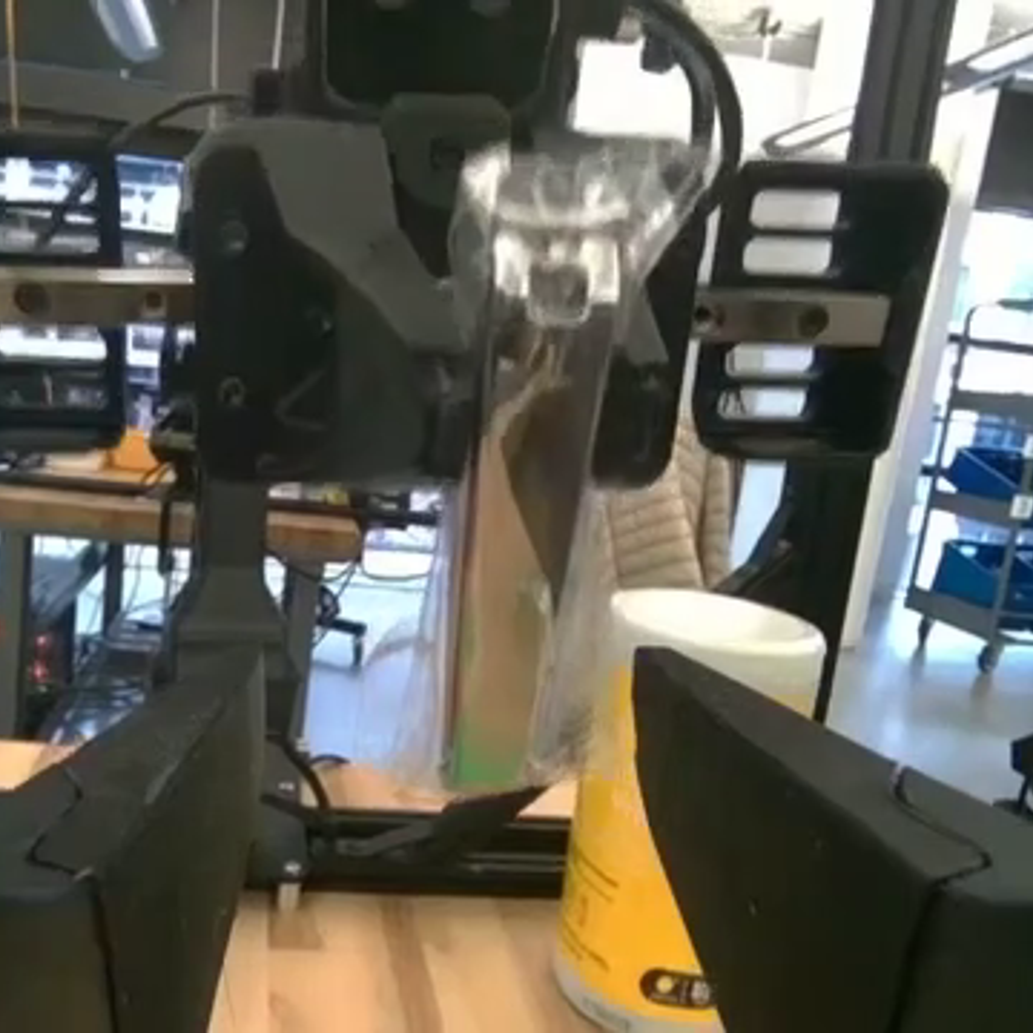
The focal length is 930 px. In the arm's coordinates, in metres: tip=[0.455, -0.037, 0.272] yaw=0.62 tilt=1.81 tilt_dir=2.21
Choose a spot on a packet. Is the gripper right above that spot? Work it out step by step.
Packet: at (540, 431)
Spot straight below the gripper: (465, 688)
Error right in the picture ≈ 0.004 m
Error up in the picture ≈ -0.004 m
Picture right, in the arm's axes = (cos(yaw), sin(yaw)) = (cos(0.62), sin(0.62)) = (0.814, 0.581)
Picture up, in the arm's axes = (-sin(yaw), cos(yaw)) = (-0.581, 0.814)
Move = error right × picture right + error up × picture up = 0.004 × (0.814, 0.581) + (-0.004) × (-0.581, 0.814) = (0.006, -0.001) m
New position = tip + move = (0.455, -0.037) + (0.006, -0.001) = (0.461, -0.038) m
Distance to move = √(0.006² + (-0.001)²) = 0.006 m
Lined up (within 0.02 m)? 0.006 < 0.02, so yes
